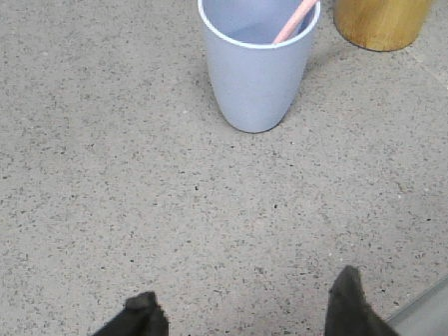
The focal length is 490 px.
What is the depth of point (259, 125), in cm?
38.4
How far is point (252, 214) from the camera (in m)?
0.365
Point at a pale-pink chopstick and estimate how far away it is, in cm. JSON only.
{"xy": [285, 34], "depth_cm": 32.7}
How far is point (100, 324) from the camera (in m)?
0.324
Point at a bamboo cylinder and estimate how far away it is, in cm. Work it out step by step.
Position in the image: (382, 25)
Endpoints: (335, 25), (421, 25)
Size in pixels = 421 − 335 = 86 px
Actual size ≈ 7.4 cm
Depth = focal length × actual size / size in pixels = 490 × 7.4 / 86 = 42.2 cm
